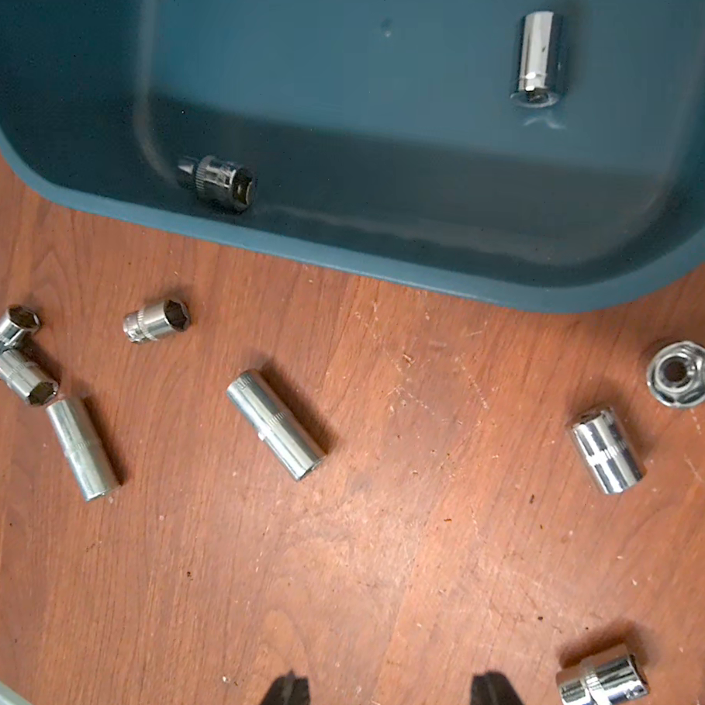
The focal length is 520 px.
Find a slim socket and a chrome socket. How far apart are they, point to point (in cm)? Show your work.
Slim socket: at (69, 416), depth ≈ 25.2 cm
Chrome socket: at (601, 682), depth ≈ 18.5 cm
Difference in the image plane ≈ 24.7 cm
Depth difference = 25.2 − 18.5 = 6.7 cm
Straight-line distance = √(difference in the image plane² + depth difference²) = √(24.7² + 6.7²) = 25.6 cm
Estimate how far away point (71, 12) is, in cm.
19.4
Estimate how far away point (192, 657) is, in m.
0.264
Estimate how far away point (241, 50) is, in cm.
20.5
